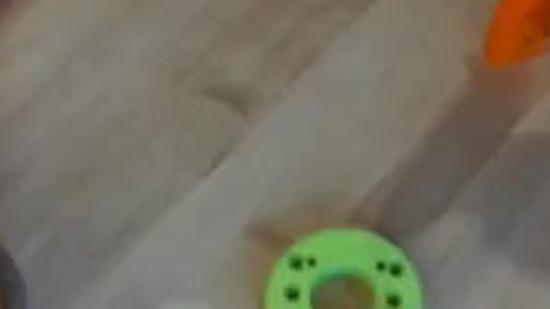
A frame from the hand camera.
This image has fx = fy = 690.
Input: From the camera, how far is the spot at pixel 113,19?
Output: Somewhere near 51.8 cm.
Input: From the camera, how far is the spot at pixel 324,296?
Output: Somewhere near 39.4 cm.
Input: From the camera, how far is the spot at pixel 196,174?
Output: Somewhere near 44.8 cm.
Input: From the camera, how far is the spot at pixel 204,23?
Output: Somewhere near 50.8 cm.
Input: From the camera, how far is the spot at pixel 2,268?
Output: Somewhere near 43.0 cm.
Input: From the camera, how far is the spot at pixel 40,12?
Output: Somewhere near 52.9 cm.
